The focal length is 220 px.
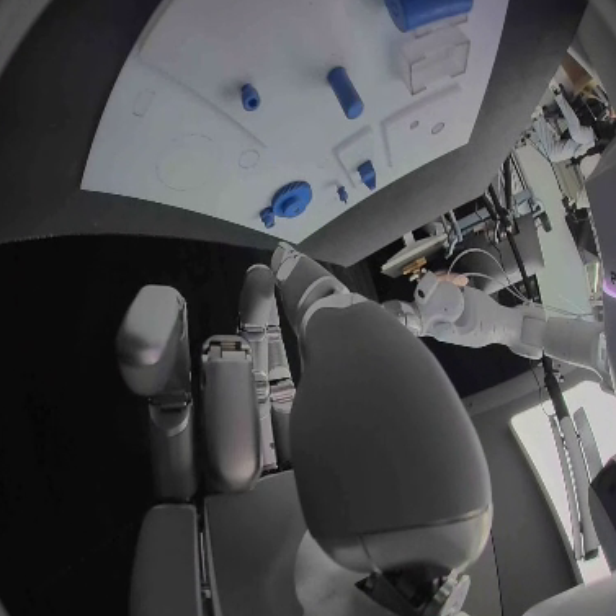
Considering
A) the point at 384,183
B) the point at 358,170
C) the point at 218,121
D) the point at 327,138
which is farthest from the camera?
the point at 384,183

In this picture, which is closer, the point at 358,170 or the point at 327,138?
the point at 327,138

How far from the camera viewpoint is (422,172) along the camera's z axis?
375mm

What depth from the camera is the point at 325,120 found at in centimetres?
19.9

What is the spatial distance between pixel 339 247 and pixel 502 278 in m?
1.383

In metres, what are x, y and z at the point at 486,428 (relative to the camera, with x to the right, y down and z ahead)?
(1.899, 0.981, 1.709)

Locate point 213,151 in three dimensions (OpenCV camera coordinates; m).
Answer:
(-0.089, -0.121, 0.181)

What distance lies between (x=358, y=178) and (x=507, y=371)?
2844 millimetres

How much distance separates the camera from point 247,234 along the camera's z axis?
0.351m

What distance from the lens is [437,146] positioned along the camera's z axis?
0.289 metres

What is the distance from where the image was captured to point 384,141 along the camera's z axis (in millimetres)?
254

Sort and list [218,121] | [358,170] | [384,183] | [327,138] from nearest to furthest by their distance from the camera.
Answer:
[218,121]
[327,138]
[358,170]
[384,183]

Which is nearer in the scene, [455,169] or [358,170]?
[358,170]

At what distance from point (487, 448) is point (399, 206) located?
2.264 metres

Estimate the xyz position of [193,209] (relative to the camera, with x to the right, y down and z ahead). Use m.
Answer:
(-0.137, -0.097, 0.237)

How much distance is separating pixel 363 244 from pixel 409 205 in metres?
0.185

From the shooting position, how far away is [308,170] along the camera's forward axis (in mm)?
267

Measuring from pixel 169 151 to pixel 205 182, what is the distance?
0.185ft

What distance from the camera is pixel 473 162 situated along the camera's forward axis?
1.259ft

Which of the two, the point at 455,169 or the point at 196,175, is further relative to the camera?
the point at 455,169

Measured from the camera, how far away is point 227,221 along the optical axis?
294 mm

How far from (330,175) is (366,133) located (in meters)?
0.075

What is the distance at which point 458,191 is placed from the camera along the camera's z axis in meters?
0.530
